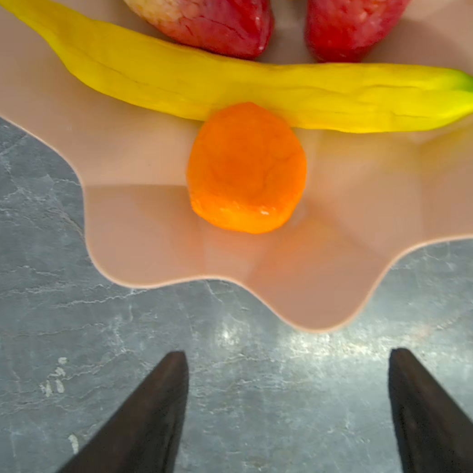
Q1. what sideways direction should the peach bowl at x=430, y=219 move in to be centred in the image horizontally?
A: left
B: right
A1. A

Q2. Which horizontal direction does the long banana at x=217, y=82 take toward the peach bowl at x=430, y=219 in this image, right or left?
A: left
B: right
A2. B

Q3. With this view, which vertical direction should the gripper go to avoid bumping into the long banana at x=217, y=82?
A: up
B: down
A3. B

